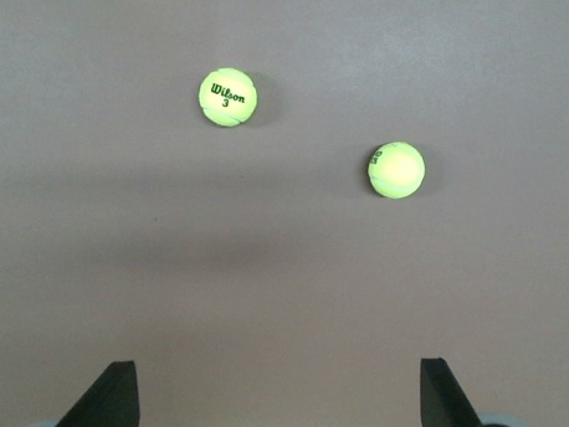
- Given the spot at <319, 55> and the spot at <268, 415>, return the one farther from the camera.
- The spot at <268, 415>.
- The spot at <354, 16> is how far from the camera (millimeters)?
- 580 millimetres.
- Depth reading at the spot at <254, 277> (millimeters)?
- 666 millimetres.
